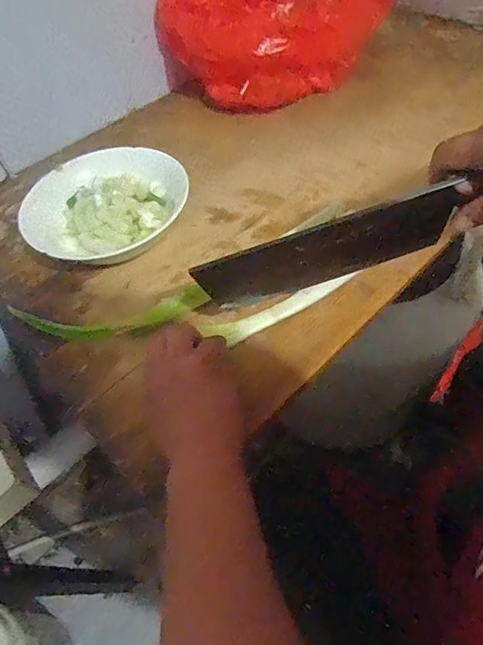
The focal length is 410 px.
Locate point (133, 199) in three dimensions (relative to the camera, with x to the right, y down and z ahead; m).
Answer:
(-0.137, -0.155, 0.522)

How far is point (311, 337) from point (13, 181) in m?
0.55

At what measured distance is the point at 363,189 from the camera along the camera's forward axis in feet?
1.87

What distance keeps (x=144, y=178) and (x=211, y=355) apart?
11.49 inches

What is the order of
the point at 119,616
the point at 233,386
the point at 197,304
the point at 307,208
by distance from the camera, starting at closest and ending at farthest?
the point at 233,386
the point at 197,304
the point at 307,208
the point at 119,616

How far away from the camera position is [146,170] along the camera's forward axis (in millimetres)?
564

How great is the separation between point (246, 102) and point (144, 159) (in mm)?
225

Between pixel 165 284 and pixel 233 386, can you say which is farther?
pixel 165 284

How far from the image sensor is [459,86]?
0.69 meters

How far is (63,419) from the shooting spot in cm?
41.8

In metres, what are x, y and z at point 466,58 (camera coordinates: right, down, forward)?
(0.400, -0.468, 0.734)

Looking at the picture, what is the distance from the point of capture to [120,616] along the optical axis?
3.328 feet

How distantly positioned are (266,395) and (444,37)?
0.81 m

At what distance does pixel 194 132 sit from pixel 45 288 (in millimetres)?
373

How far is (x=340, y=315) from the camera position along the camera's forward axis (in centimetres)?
45.5

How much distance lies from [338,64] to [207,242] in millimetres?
443

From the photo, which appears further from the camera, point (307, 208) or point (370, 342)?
point (370, 342)

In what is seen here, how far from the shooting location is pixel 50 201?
557 millimetres

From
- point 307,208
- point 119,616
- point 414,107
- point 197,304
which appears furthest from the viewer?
point 119,616

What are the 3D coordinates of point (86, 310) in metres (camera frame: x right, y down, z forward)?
(-0.179, -0.014, 0.477)

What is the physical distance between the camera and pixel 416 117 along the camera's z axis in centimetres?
66.4

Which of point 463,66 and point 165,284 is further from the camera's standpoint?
point 463,66

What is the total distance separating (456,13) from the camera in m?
0.85
